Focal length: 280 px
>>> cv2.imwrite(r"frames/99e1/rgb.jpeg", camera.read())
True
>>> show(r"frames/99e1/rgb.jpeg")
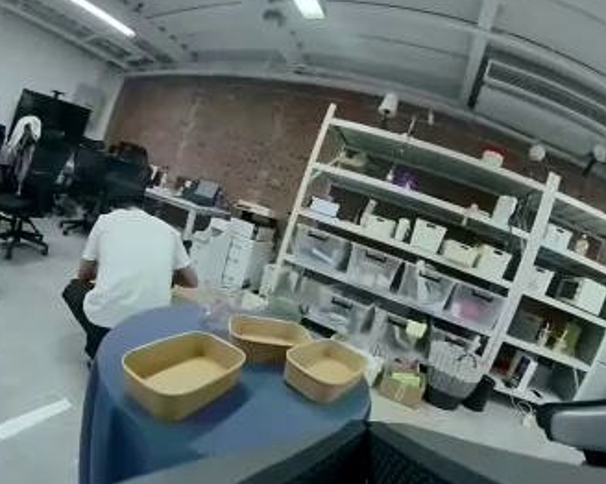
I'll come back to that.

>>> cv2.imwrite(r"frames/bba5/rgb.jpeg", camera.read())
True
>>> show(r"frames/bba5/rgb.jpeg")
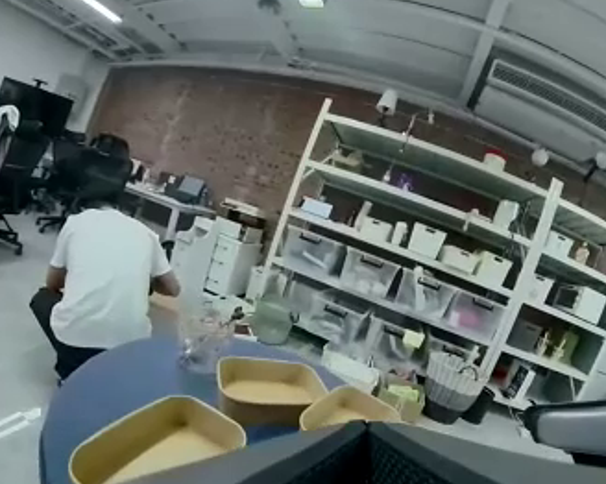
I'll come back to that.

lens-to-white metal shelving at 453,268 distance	1.82 m
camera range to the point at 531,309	1.97 m
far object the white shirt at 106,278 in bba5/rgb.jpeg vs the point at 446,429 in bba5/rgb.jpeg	The point at 446,429 in bba5/rgb.jpeg
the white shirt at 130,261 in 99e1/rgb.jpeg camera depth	1.15 m
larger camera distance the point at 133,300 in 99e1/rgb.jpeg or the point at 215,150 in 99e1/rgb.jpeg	The point at 215,150 in 99e1/rgb.jpeg
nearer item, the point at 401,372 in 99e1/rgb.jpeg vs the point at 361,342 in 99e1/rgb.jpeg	The point at 401,372 in 99e1/rgb.jpeg
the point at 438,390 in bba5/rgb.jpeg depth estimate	1.46 m
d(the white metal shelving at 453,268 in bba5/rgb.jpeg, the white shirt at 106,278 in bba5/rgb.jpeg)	2.00 m
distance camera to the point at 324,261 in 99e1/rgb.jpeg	2.44 m
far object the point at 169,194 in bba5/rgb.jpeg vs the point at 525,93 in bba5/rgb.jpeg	The point at 169,194 in bba5/rgb.jpeg
